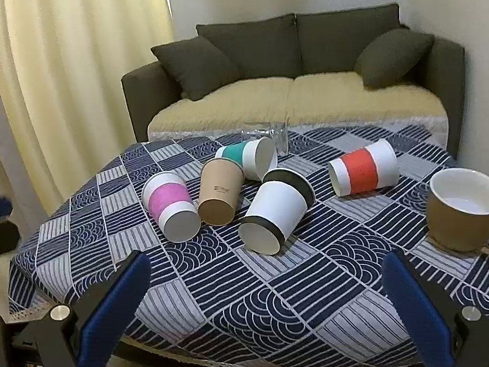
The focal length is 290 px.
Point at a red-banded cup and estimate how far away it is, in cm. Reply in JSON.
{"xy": [363, 167], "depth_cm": 38.5}
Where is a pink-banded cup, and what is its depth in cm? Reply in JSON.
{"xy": [171, 207], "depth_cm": 35.7}
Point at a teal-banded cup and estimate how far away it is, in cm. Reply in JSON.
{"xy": [250, 155], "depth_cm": 45.3}
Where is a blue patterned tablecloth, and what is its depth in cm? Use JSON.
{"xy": [268, 308], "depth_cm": 26.1}
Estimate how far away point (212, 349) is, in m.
0.281
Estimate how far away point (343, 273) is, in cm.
28.8
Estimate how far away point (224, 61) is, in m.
1.301
